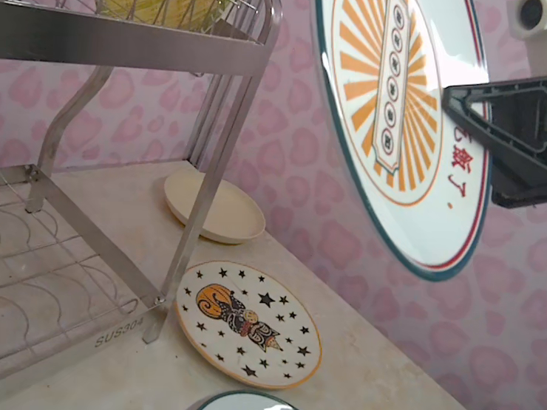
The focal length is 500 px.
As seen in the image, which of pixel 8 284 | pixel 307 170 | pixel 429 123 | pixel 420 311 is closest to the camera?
pixel 429 123

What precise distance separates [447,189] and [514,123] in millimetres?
78

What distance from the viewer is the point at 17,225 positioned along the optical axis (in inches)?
26.10

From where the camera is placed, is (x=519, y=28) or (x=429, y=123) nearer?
(x=429, y=123)

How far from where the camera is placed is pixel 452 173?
0.30 metres

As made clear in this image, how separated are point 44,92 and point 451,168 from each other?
0.67 m

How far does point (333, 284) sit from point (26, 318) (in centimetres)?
57.7

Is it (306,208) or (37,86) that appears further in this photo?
(306,208)

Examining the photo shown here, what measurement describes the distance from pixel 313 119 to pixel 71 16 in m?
0.71

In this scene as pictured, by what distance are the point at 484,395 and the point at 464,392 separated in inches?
1.20

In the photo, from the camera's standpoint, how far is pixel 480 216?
29.6 centimetres

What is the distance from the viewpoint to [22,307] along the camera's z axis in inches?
22.10

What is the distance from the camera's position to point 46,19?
0.27 m

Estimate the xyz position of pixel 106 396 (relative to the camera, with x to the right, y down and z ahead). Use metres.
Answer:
(-0.176, 0.185, 0.523)

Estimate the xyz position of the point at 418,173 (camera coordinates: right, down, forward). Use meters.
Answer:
(0.078, -0.017, 0.275)

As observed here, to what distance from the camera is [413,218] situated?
0.26m

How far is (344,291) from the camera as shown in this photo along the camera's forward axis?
96.5 cm

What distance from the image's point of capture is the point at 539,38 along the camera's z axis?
0.35 metres

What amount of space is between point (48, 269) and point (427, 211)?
0.52 m

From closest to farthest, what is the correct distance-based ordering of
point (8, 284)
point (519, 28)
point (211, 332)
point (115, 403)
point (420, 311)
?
point (519, 28) → point (115, 403) → point (8, 284) → point (211, 332) → point (420, 311)

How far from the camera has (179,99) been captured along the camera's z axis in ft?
3.26

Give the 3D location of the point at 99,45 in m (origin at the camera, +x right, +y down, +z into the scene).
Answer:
(-0.112, -0.096, 0.305)

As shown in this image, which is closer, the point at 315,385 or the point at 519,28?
the point at 519,28
